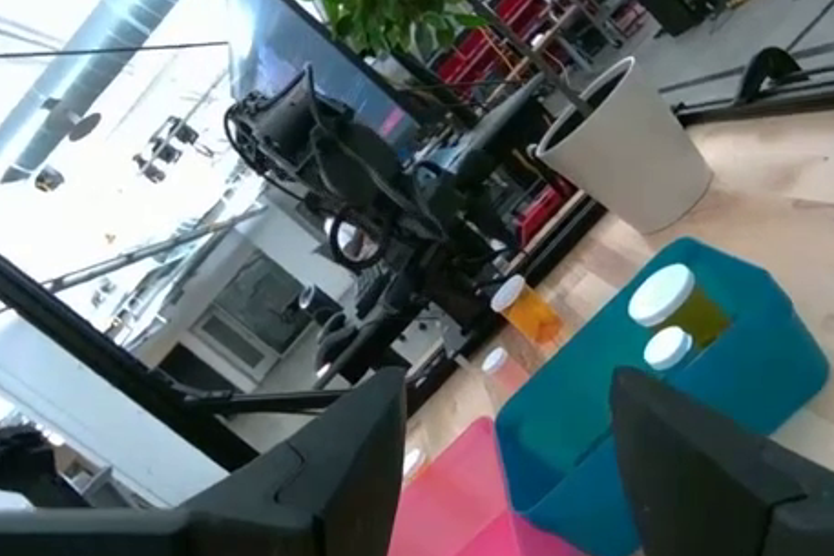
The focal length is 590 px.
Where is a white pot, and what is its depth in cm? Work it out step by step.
Location: (626, 155)
Opposite edges: (591, 114), (687, 209)
Span in pixels = √((687 − 591)² + (209 − 114)²) = 135 px
Physical span ≈ 13.7 cm
Distance from the camera = focal length × physical span ÷ span in pixels = 590 × 13.7 ÷ 135 = 59.9 cm
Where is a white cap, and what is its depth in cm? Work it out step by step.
Location: (663, 292)
Opposite edges: (636, 320), (687, 269)
Span in pixels = √((687 − 636)² + (320 − 269)²) = 72 px
Physical span ≈ 4.3 cm
Distance from the camera = focal length × physical span ÷ span in pixels = 590 × 4.3 ÷ 72 = 35.2 cm
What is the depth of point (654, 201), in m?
0.582
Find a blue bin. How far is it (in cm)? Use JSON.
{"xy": [756, 374], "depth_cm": 30.1}
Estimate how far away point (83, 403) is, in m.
3.794
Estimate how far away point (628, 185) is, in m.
0.576
